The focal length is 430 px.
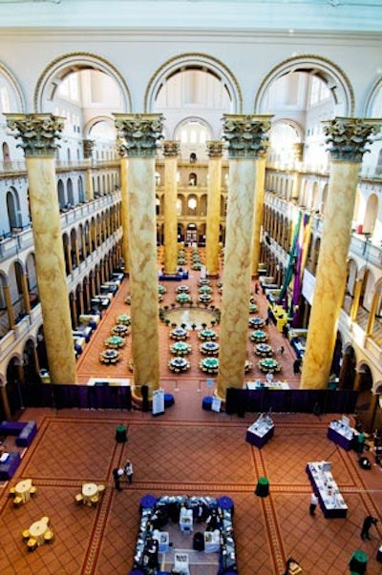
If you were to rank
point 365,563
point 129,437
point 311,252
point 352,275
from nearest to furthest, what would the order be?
1. point 365,563
2. point 129,437
3. point 352,275
4. point 311,252

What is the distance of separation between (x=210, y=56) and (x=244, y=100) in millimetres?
1628

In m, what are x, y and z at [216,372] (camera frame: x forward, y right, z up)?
(20.64, 1.21, -4.07)

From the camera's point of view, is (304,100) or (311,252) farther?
(304,100)

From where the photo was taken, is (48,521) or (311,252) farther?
(311,252)

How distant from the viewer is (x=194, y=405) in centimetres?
1739

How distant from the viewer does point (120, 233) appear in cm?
4012

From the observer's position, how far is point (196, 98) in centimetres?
3659

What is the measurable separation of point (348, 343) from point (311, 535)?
8.99 metres

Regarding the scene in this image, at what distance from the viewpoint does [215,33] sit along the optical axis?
1276 cm

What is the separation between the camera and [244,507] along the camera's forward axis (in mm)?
12500

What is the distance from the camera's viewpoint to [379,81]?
509 inches

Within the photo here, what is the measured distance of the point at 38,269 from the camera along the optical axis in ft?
49.6

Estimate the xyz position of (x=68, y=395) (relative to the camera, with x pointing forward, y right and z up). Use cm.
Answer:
(1667, -475, -417)

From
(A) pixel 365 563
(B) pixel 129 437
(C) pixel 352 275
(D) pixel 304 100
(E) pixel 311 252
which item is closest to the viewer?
(A) pixel 365 563

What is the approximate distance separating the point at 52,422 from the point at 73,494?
12.5ft

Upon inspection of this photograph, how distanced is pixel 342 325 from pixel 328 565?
35.4 feet

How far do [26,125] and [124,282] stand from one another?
2149 centimetres

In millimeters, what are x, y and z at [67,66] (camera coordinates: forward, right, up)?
(13180, -3780, 6773)

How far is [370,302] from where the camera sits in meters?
20.5

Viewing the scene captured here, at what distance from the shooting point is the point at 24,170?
856 inches

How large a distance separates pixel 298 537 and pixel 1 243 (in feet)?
46.6

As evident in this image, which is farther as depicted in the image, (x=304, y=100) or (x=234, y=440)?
(x=304, y=100)
